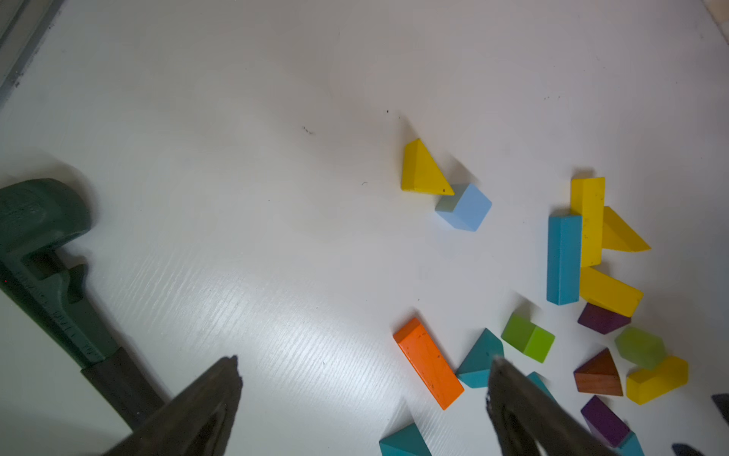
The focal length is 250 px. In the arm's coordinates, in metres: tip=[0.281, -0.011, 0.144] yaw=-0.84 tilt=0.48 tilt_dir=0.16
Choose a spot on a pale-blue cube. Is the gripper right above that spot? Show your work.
Pale-blue cube: at (466, 208)
Going straight down, the gripper lands at: (322, 277)
Offset right in the image ≈ 0.119 m
Offset up in the image ≈ 0.057 m
Image right, in the arm's axes = (cos(yaw), sin(yaw)) = (cos(-0.84), sin(-0.84)) = (0.667, -0.745)
Image up, in the arm's axes = (-sin(yaw), cos(yaw)) = (0.745, 0.667)
Move = offset right × image right + offset up × image up = 0.119 × (0.667, -0.745) + 0.057 × (0.745, 0.667) = (0.122, -0.051) m
New position = tip + move = (0.281, -0.011) + (0.122, -0.051) = (0.403, -0.062) m
Length of the move = √(0.122² + (-0.051)²) = 0.132 m
Lined up (within 0.02 m)? 0.132 ≥ 0.02, so no
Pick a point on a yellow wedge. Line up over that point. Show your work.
Yellow wedge: at (422, 170)
Going straight down, the gripper lands at: (322, 277)
Offset right in the image ≈ 0.079 m
Offset up in the image ≈ 0.086 m
Image right, in the arm's axes = (cos(yaw), sin(yaw)) = (cos(-0.84), sin(-0.84)) = (0.667, -0.745)
Image up, in the arm's axes = (-sin(yaw), cos(yaw)) = (0.745, 0.667)
Move = offset right × image right + offset up × image up = 0.079 × (0.667, -0.745) + 0.086 × (0.745, 0.667) = (0.117, -0.001) m
New position = tip + move = (0.281, -0.011) + (0.117, -0.001) = (0.398, -0.012) m
Length of the move = √(0.117² + (-0.001)²) = 0.117 m
Lined up before moving (within 0.02 m)? 0.117 ≥ 0.02, so no
